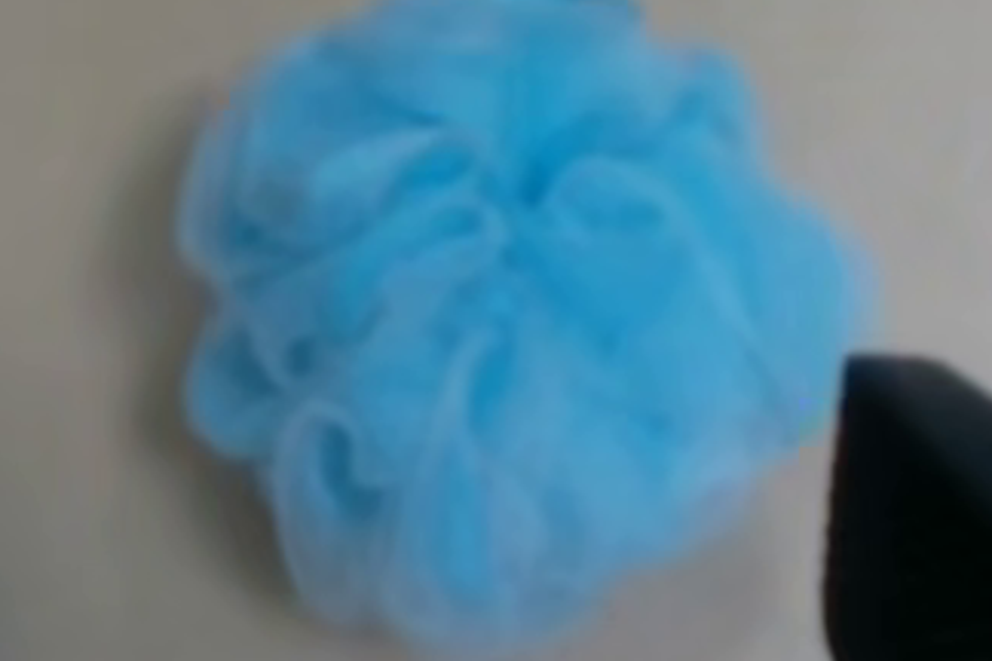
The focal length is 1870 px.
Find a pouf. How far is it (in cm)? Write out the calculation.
Location: (506, 286)
Endpoints: (324, 32), (663, 556)
Span in pixels = sqrt((663 - 324)^2 + (556 - 32)^2) = 624 px
Physical span ≈ 12.3 cm
Depth = focal length * physical span / span in pixels = 1870 * 12.3 / 624 = 36.9 cm
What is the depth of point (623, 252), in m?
0.350
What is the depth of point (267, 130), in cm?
37.2
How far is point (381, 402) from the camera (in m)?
0.342
